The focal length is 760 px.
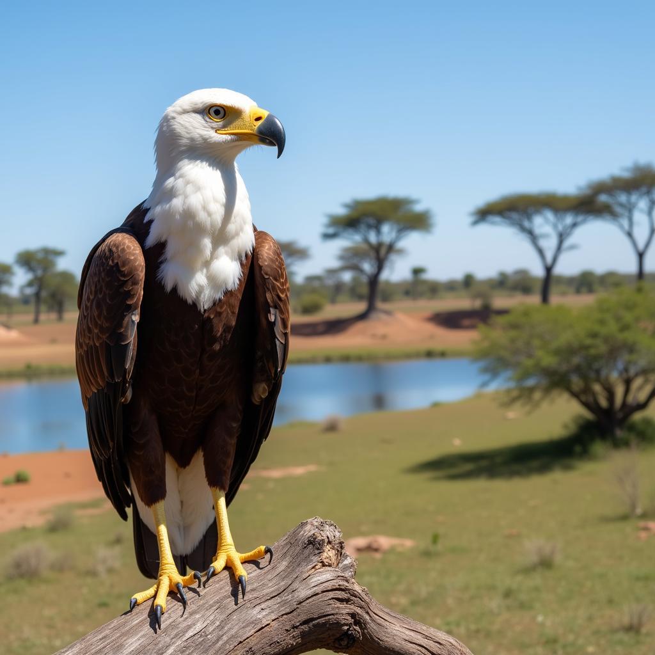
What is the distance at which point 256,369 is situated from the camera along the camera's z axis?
3562 mm

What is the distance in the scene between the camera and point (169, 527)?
12.2 ft

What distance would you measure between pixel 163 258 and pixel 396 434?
22.0 meters

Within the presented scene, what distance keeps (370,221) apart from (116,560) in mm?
53664

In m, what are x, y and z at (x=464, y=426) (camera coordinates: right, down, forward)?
(4.51, 3.25, 24.98)

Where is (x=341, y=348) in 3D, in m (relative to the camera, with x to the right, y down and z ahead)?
(1.04, 1.57, 57.44)

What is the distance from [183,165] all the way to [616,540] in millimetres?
11403

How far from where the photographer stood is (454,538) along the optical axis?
13242 mm

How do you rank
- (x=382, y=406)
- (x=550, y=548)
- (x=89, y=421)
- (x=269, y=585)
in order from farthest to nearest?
(x=382, y=406) → (x=550, y=548) → (x=89, y=421) → (x=269, y=585)

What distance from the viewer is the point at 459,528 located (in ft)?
45.5

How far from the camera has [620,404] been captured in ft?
67.9

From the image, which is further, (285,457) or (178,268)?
(285,457)

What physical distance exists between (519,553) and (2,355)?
50.8 meters

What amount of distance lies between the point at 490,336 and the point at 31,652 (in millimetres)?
14740

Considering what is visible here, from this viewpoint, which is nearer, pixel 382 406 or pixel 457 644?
pixel 457 644

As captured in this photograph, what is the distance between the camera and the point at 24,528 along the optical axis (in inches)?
659

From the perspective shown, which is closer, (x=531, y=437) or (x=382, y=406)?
(x=531, y=437)

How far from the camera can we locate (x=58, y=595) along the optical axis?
11.8 m

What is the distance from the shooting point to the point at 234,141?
10.8 feet

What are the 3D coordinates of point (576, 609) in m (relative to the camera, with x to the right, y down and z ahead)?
(3.10, 3.51, 9.48)

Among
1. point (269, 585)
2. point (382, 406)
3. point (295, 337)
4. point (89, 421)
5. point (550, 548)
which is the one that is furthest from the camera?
point (295, 337)

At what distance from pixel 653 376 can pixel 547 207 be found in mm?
42507

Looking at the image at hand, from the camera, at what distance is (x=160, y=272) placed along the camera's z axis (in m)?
3.25
